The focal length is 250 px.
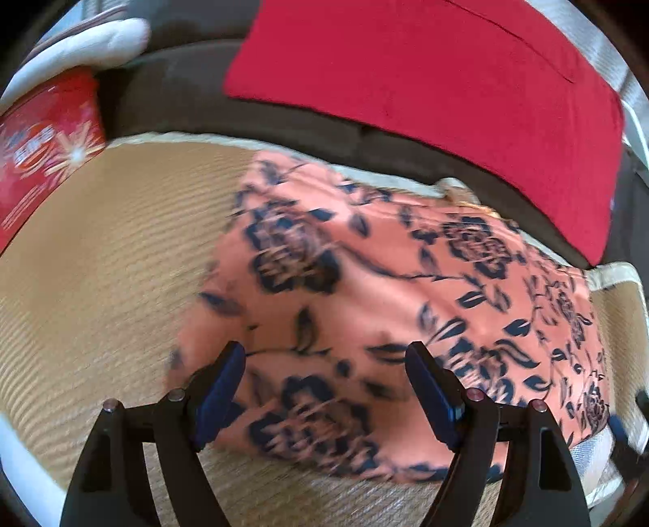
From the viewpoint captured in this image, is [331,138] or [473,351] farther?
[331,138]

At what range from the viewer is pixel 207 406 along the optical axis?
0.220 ft

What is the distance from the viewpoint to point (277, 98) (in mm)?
279

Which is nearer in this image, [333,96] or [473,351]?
[473,351]

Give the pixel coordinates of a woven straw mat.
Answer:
(106, 260)

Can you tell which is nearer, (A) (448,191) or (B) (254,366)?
(B) (254,366)

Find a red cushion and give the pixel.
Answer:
(426, 69)

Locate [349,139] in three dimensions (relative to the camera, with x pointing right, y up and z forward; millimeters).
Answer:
(37, 199, 315)

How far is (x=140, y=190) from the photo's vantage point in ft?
0.669

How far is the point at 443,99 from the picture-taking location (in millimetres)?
259

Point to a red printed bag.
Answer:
(41, 146)

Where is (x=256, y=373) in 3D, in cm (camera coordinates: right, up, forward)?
(-3.9, -5.6, 13.6)

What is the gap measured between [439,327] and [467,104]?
0.334 metres

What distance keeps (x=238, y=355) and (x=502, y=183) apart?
1.411ft

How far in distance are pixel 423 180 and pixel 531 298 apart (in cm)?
23.5

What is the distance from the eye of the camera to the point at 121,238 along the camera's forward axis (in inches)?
6.58

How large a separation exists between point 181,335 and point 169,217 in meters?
0.114

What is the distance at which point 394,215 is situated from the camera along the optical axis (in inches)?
9.01

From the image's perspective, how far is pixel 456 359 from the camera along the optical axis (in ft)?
0.519

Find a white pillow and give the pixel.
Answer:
[81,45]

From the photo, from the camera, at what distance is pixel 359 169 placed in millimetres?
339
